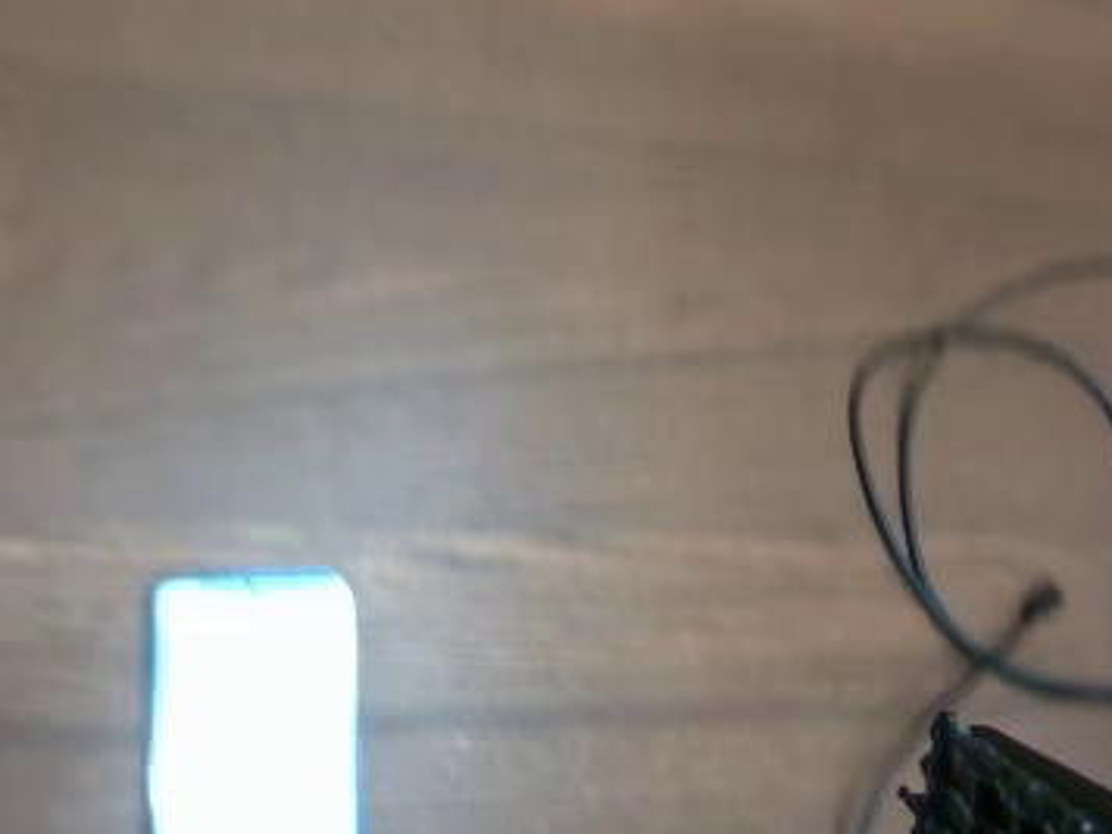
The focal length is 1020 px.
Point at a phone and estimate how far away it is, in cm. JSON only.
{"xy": [251, 760], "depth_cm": 37.8}
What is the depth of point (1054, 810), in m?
0.076
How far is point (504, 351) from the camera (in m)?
0.467
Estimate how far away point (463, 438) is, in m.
0.448
